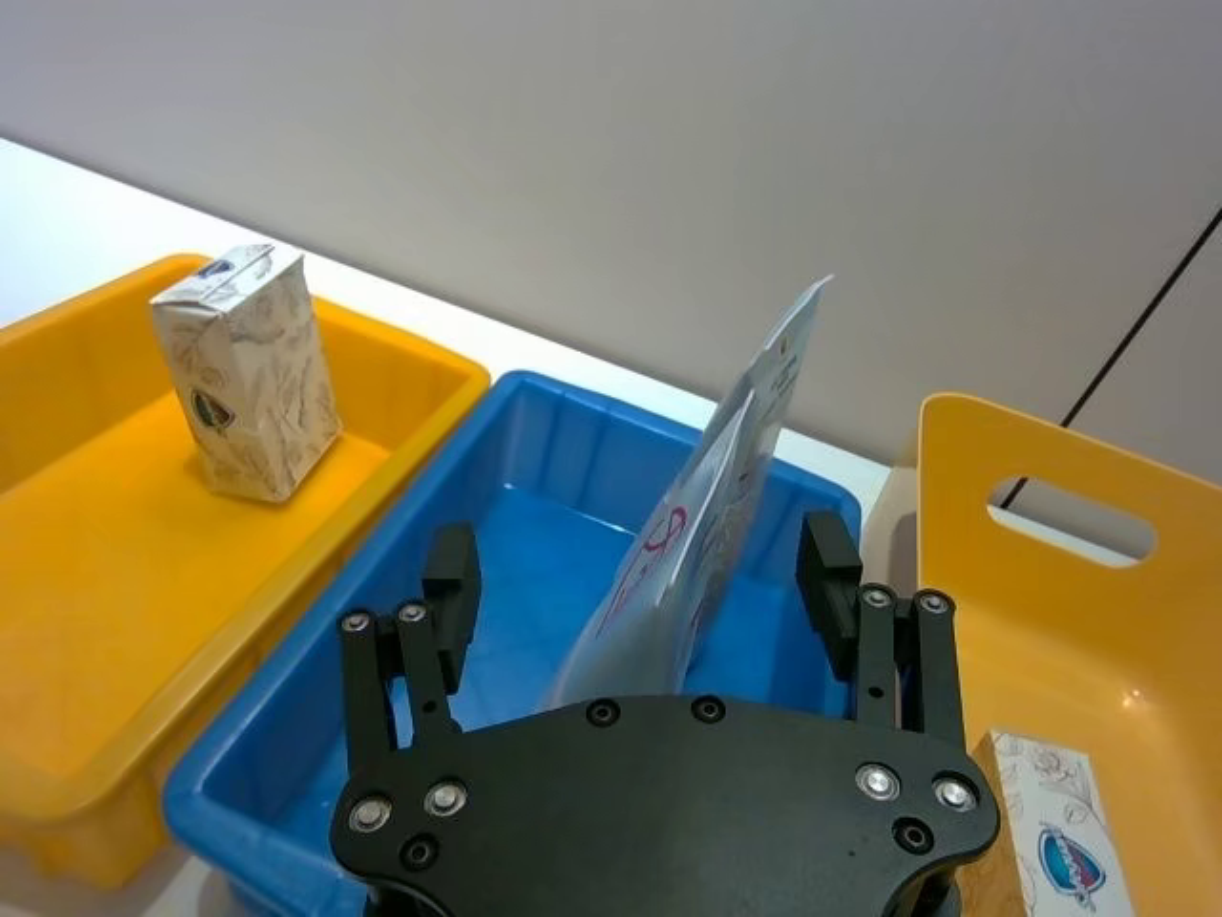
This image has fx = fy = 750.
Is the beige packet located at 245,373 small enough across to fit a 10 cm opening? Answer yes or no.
yes

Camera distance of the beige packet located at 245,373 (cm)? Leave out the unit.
29.9

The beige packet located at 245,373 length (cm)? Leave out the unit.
10.9

